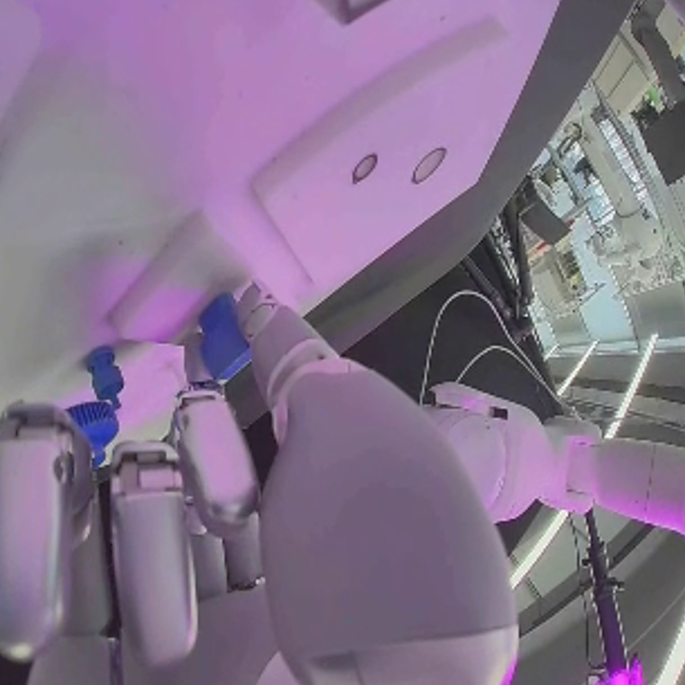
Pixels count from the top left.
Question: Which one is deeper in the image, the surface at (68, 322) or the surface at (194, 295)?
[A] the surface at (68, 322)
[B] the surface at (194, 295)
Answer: B

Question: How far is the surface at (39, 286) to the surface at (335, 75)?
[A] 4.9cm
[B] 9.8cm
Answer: B

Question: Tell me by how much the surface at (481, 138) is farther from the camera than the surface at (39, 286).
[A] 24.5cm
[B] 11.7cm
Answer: B

